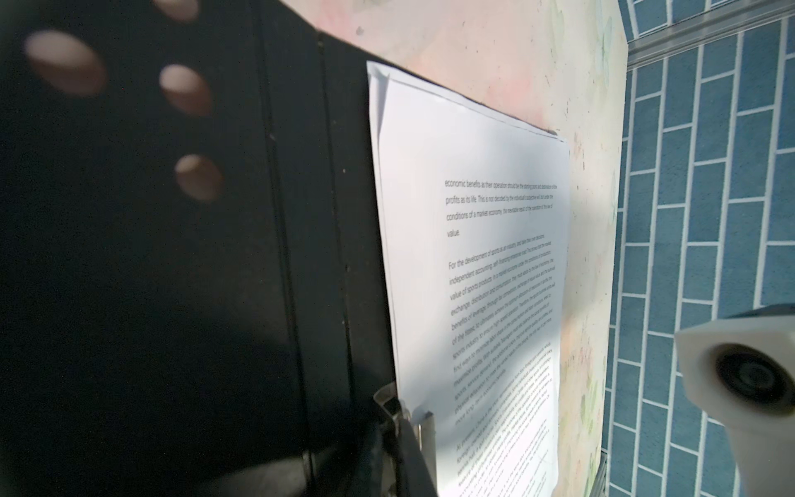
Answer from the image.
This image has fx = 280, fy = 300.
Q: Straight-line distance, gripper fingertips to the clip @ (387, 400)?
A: 9 mm
